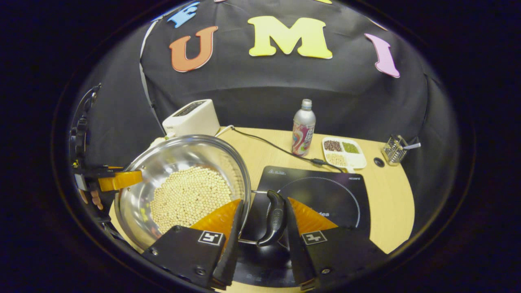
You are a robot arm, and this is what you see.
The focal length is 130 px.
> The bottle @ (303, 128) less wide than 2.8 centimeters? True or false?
false
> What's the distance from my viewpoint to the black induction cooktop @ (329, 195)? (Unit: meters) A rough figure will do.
about 0.25 meters
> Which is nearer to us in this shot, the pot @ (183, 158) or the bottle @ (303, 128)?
the pot
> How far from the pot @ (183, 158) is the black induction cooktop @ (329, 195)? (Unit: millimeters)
about 331 millimeters
